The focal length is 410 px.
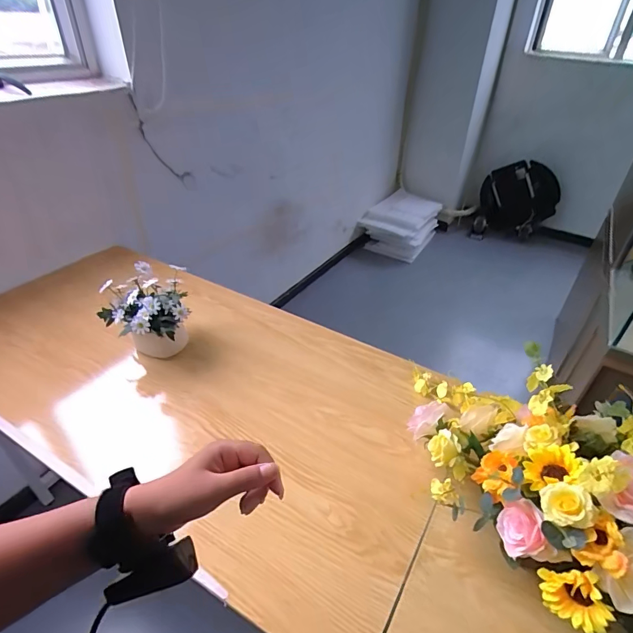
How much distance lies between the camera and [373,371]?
91.7 cm

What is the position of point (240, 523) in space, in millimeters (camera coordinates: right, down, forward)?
(-118, 322, 638)

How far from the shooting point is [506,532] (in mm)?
546

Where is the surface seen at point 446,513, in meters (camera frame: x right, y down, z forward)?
(0.209, 0.318, 0.644)

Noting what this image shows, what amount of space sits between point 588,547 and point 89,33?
5.313 feet

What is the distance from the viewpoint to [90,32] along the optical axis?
121.4cm

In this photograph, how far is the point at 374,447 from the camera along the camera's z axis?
0.760 metres

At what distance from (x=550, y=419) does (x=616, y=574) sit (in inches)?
8.18

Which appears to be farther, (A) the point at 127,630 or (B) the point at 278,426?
(A) the point at 127,630

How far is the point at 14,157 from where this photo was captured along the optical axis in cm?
109.8

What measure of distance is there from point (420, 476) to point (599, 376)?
2.442 ft

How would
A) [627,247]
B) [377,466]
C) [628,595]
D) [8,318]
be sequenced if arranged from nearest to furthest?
[628,595] → [377,466] → [8,318] → [627,247]

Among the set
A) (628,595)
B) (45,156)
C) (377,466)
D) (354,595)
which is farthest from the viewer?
(45,156)

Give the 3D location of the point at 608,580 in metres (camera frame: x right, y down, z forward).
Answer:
(0.346, 0.312, 0.463)

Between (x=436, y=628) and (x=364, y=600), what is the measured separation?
102 millimetres

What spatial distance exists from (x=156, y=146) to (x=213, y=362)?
1.178 metres

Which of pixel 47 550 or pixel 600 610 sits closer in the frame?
pixel 47 550

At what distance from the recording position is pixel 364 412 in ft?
2.722

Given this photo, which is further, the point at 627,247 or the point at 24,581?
the point at 627,247

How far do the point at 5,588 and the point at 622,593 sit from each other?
0.614 m

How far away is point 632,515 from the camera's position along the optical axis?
466 mm

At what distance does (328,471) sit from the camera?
72.2cm

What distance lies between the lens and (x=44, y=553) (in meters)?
0.322
